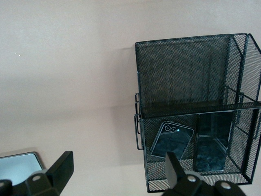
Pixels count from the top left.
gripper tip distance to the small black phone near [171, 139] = 21 cm.
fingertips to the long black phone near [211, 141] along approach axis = 17 cm.
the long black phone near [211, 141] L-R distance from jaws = Right 19 cm.
